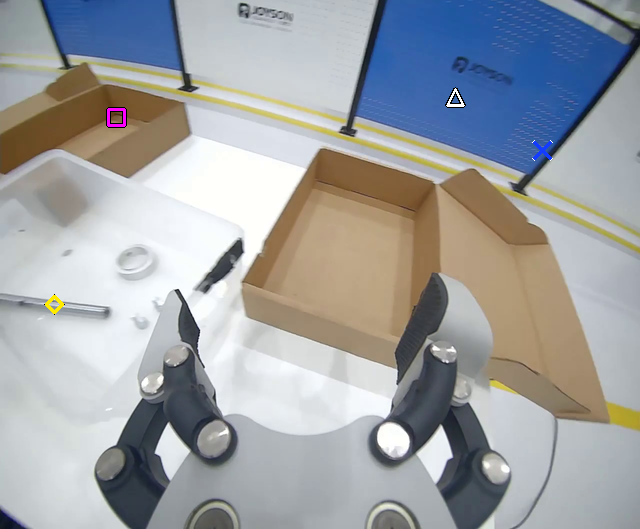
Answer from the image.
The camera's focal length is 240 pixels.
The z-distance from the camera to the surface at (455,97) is 1.5 meters.
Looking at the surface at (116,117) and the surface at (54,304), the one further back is the surface at (116,117).
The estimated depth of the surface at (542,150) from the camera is 1.5 meters.
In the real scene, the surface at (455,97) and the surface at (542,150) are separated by 0.7 meters, point to point.
